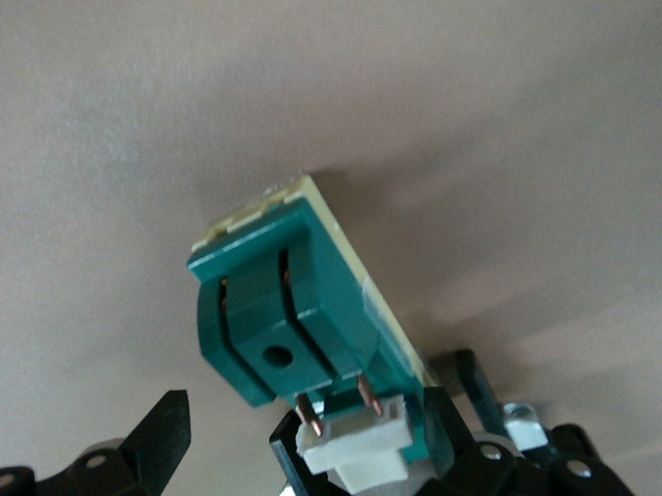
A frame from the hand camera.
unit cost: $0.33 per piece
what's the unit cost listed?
$0.33 per piece
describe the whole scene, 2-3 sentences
A green plastic part with a cream edge is tilted in front of a plain greyish-beige surface, with a white piece and two copper-colored pins at its lower end. Black gripper parts with silver screws come in from the bottom left and bottom right. The part casts a soft shadow toward the upper right.
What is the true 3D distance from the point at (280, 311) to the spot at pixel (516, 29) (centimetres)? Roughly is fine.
about 10 cm
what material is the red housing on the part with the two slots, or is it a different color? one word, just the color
Green
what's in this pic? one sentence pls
A teal-green and cream plastic component with dark slots and copper-colored pins sits near black gripper parts against a plain greyish-beige surface.
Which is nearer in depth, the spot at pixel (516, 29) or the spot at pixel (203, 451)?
the spot at pixel (516, 29)
